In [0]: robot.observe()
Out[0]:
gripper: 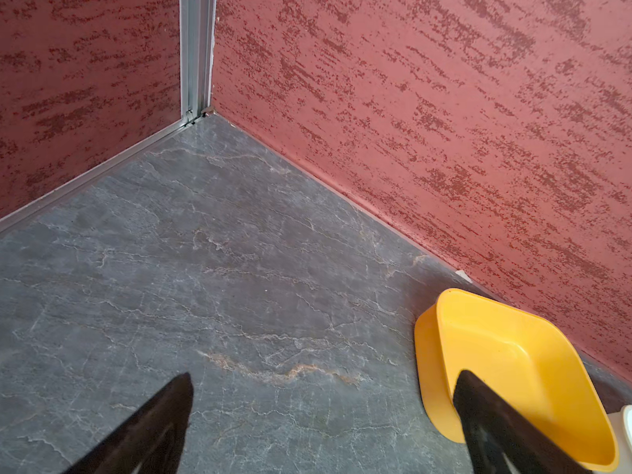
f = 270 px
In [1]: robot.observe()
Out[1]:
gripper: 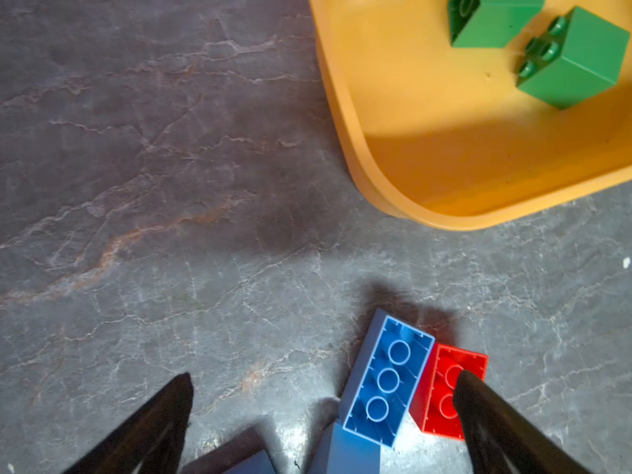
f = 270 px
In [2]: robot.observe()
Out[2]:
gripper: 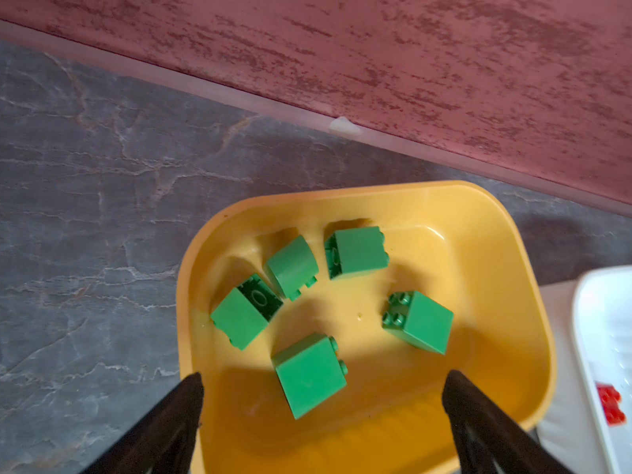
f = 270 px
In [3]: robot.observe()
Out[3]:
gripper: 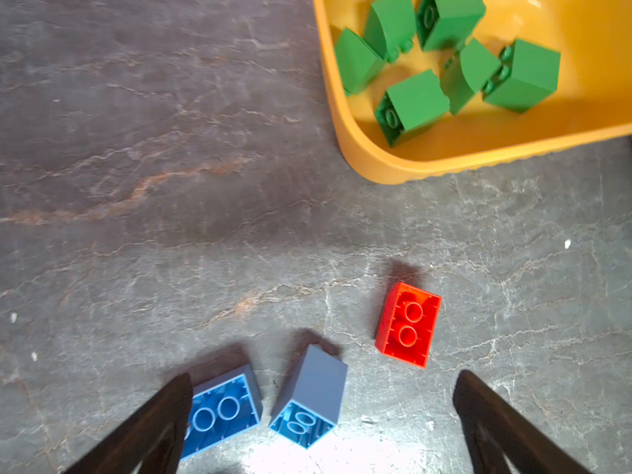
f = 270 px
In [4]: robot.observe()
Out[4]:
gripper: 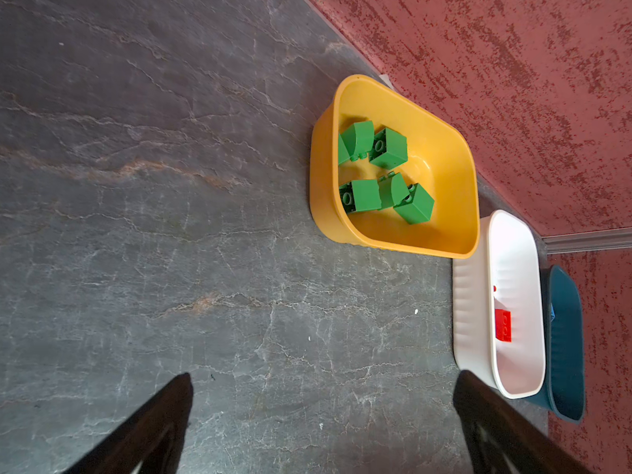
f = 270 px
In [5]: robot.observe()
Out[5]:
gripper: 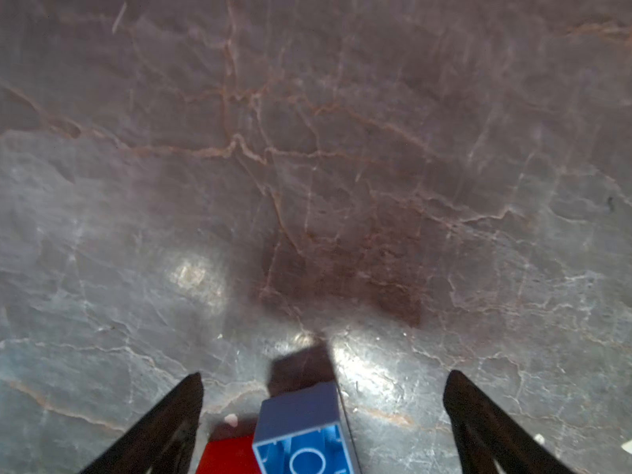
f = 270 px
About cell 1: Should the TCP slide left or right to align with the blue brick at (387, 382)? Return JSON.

{"estimate": "right"}

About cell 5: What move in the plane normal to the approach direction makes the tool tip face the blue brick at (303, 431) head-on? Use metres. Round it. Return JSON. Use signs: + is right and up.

{"right_m": -0.01, "up_m": -0.01}

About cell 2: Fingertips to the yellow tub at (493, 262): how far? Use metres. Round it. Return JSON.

{"estimate_m": 0.20}

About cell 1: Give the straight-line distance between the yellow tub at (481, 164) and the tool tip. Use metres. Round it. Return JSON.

{"estimate_m": 0.17}

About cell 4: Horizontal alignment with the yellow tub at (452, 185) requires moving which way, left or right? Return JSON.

{"estimate": "right"}

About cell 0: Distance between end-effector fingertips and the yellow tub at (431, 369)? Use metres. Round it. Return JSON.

{"estimate_m": 0.26}

